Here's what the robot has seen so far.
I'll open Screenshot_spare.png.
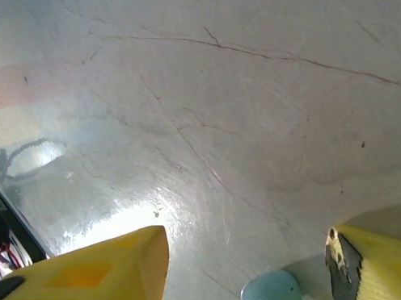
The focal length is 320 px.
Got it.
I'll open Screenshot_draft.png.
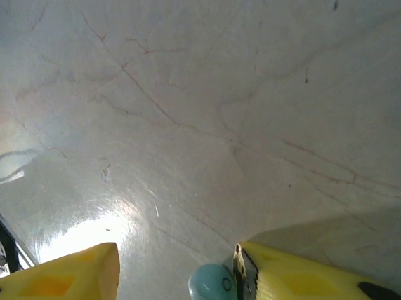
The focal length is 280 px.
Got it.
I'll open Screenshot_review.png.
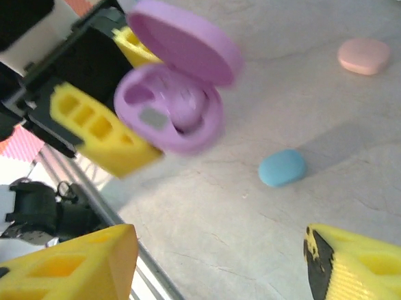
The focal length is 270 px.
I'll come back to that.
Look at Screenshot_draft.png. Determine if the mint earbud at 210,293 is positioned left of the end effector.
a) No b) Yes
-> a
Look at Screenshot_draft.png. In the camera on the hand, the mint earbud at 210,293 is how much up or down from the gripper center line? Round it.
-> down: 1 cm
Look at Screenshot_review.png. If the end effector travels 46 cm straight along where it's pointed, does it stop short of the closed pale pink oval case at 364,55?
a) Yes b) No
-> b
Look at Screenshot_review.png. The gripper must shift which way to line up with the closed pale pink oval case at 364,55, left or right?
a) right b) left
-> a
